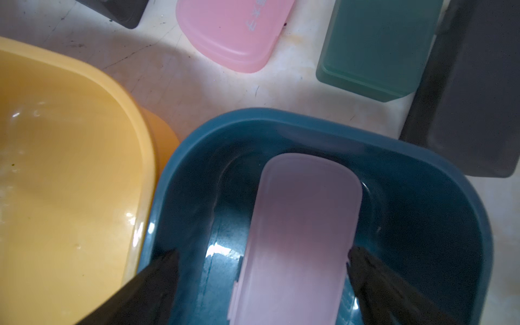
required lateral move for the pink case @ <233, 29>: left
fingertip plane to the pink case @ <233, 29> (inches): 4
finger alignment to the yellow tub @ <87, 149> (inches; use signs: + is left and up): (6, 1)
the blue tub @ <418, 187> sideways distance from gripper (inches; use signs: + is left): -4
the yellow tub @ <87, 149> depth estimate (inches): 6
the blue tub @ <418, 187> camera depth (inches): 4
